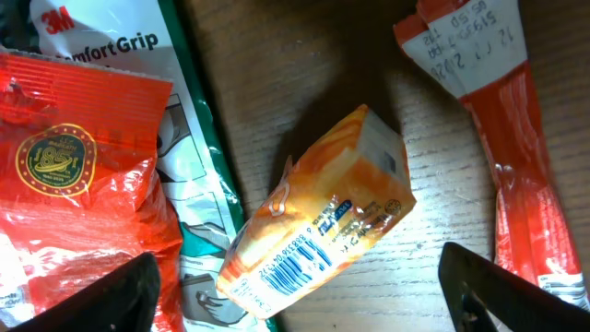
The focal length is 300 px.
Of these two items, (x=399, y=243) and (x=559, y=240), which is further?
(x=399, y=243)

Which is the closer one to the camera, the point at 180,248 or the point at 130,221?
the point at 130,221

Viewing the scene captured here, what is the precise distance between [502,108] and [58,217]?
0.514 feet

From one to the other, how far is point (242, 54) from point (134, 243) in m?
0.094

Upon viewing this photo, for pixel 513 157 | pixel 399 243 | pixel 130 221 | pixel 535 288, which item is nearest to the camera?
pixel 535 288

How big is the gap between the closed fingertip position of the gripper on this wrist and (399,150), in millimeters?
55

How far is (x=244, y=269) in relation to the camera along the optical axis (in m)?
0.100

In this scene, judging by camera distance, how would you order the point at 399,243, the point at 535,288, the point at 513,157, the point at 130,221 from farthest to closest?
the point at 399,243
the point at 130,221
the point at 513,157
the point at 535,288

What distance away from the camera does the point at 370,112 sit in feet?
0.367

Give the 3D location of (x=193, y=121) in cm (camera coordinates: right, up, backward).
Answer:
(-4.2, 1.8, -12.6)

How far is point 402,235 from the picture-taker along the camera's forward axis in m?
0.139

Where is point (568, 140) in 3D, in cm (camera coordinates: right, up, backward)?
(9.8, 0.9, -10.5)

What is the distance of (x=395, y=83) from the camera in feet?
0.366

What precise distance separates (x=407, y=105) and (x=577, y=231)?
0.085 metres

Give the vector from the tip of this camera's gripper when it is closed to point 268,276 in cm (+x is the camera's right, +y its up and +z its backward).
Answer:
(-0.8, -0.2, -0.3)

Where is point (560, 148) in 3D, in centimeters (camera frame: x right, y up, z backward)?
(9.7, 0.6, -10.7)

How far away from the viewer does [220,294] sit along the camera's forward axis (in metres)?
0.164

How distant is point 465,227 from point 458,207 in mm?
10

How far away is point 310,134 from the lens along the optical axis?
0.422 ft

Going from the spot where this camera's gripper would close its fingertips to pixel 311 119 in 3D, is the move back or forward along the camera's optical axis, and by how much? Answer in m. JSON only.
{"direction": "forward", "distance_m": 0.031}

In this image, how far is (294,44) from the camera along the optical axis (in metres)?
0.115

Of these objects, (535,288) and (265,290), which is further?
(265,290)

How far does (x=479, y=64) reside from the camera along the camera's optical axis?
8.5 cm

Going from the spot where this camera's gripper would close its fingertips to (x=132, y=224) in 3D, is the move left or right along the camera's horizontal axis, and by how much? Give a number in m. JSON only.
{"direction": "left", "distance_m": 0.065}

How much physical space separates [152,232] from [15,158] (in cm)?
5.6

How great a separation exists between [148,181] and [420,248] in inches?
4.77

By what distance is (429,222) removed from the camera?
0.434 ft
